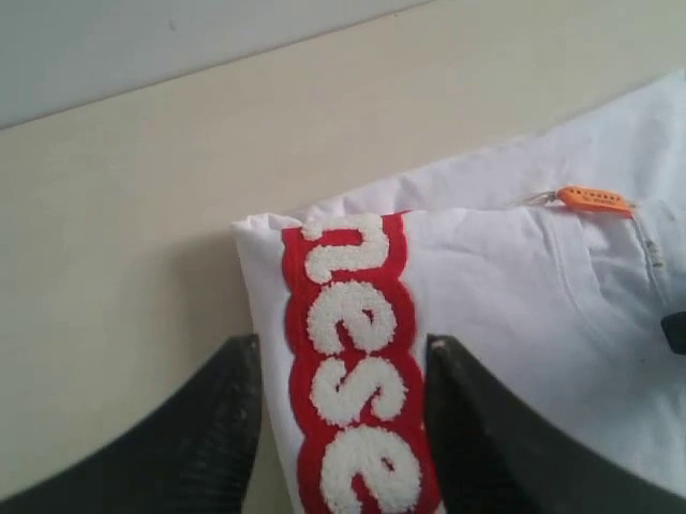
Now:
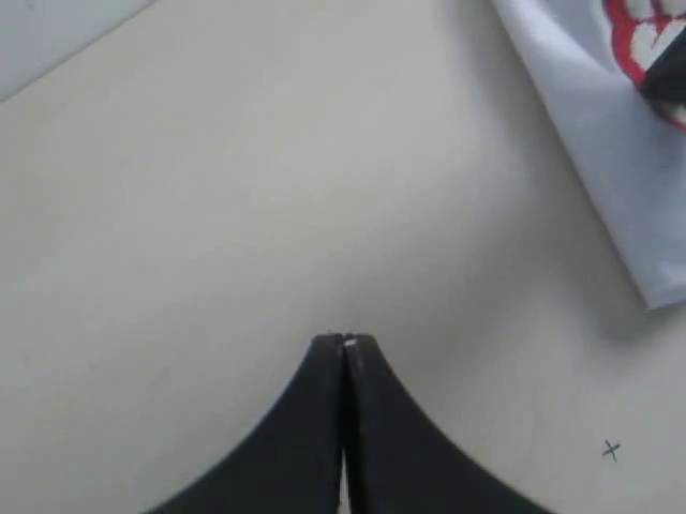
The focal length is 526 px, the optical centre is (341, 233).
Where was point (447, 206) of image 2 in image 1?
[513, 340]
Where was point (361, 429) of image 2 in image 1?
on the gripper
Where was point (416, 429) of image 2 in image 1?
on the gripper
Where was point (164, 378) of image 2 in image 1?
hidden
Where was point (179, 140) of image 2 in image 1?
[279, 185]
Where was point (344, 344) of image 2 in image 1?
on the gripper
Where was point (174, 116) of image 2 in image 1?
[280, 158]
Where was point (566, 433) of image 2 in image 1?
out of view
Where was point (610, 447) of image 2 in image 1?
out of view
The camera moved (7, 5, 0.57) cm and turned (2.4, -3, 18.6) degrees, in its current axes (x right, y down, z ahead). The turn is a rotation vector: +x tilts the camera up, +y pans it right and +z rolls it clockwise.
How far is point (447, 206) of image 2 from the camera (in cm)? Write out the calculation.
Match in image 1: (513, 340)
Lens distortion: small
With the camera's turn undone = (513, 340) rotated by (-2.4, 3, -18.6) degrees = (575, 298)
Parallax in x = 575 - 447 = 128 px
Pixels from centre = 575 - 341 = 234 px
Depth = (focal length * move right - pixels from centre * move ahead) / parallax = (526 * 7 - 234 * 0.57) / 128 = (3682 - 133.38) / 128 = 3548.62 / 128 = 27.7 cm
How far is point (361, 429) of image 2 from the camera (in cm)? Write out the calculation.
Match in image 1: it moves with the camera, so can't triangulate
Depth ~ 8.0 cm
